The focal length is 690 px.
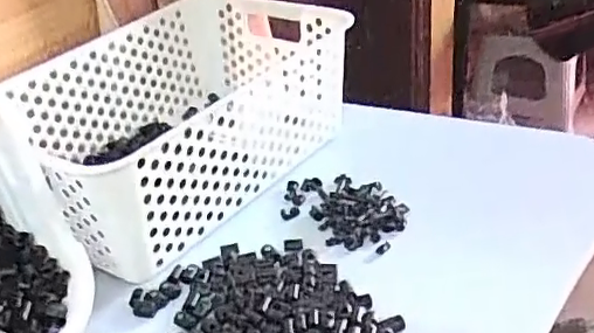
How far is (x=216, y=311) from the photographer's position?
469 mm

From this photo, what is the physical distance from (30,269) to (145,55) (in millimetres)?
291

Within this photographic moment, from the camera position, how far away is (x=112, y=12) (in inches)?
26.90

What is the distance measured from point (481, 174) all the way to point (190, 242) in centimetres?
33.3

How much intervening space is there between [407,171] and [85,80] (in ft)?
1.084

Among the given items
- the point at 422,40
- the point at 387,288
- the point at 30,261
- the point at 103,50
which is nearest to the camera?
the point at 30,261

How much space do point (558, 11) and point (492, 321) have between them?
1.073m

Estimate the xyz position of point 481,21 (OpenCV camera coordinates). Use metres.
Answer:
(0.442, -0.348, 1.693)

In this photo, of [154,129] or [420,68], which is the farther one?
[420,68]

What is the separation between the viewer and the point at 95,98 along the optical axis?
0.639 m

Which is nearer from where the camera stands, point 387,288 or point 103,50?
point 103,50

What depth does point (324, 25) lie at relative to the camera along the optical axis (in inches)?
24.64

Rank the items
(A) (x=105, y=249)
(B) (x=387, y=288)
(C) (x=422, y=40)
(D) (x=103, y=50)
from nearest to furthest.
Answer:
(A) (x=105, y=249), (D) (x=103, y=50), (B) (x=387, y=288), (C) (x=422, y=40)

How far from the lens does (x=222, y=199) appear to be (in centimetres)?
54.3

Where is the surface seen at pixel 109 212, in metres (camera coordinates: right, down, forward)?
(-0.128, 0.031, 0.467)

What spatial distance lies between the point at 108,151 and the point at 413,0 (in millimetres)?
1150

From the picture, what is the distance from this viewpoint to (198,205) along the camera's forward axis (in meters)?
0.523

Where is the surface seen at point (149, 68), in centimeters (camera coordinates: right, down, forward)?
(-14.5, -9.7, 67.8)

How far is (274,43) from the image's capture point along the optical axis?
677 millimetres

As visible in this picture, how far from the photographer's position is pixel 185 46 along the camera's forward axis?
0.704 meters

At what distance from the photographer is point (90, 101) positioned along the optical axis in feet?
2.083

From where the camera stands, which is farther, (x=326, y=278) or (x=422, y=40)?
(x=422, y=40)

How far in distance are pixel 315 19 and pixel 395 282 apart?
13.05 inches
